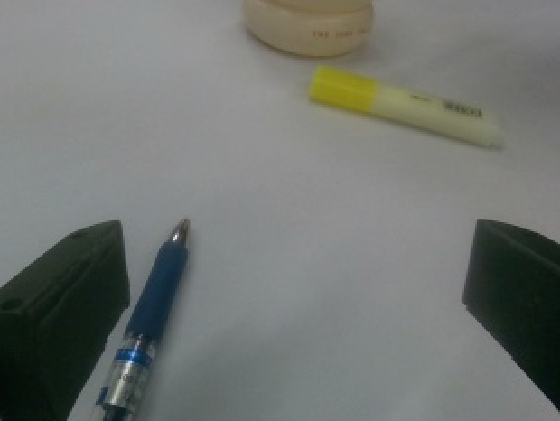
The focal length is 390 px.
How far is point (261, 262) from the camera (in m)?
0.164
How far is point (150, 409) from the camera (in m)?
0.122
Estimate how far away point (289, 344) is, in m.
0.142
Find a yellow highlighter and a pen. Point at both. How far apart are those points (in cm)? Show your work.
Yellow highlighter: pixel (342, 89), depth ~ 24.2 cm
Pen: pixel (121, 394), depth ~ 11.5 cm
Gap in the image plane ~ 15.9 cm
Depth gap = 24.2 - 11.5 = 12.7 cm
Distance = sqrt(gap in the image plane**2 + depth gap**2) = sqrt(15.9**2 + 12.7**2) = 20.3 cm
